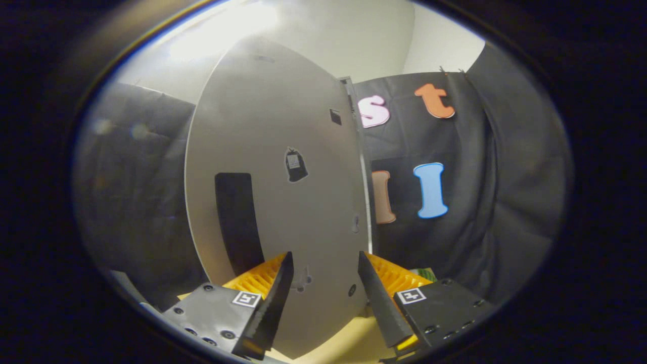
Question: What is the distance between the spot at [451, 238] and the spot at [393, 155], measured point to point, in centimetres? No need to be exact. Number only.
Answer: 55

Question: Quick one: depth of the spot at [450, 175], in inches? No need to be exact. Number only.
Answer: 24

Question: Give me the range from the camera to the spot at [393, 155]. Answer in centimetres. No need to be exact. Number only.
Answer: 75

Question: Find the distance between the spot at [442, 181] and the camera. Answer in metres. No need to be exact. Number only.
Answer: 0.62

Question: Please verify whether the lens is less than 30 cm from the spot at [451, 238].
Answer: nope

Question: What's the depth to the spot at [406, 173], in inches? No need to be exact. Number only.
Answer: 28

